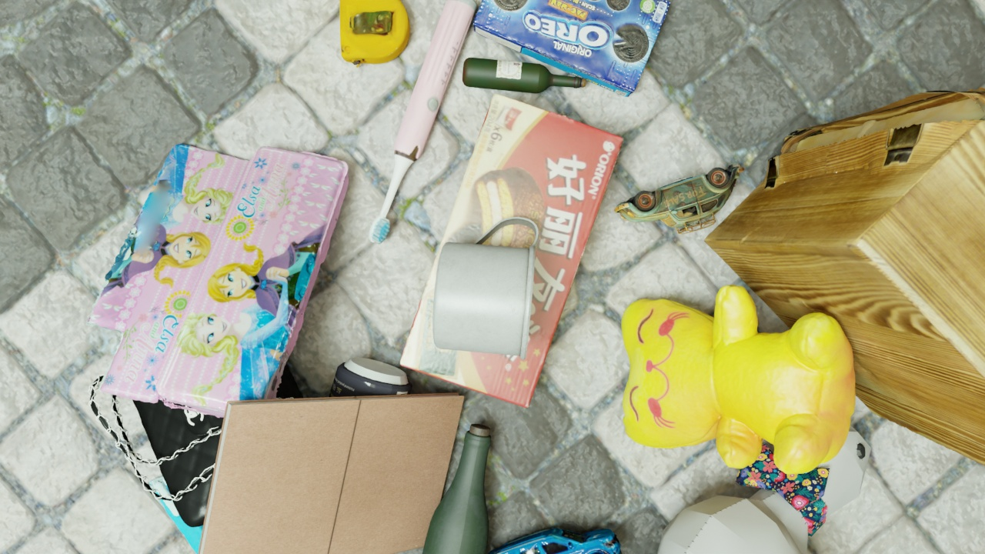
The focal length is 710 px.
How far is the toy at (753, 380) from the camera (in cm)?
55.1
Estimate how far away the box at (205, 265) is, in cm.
55.5
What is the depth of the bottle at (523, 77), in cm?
60.6
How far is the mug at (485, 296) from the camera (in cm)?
52.9
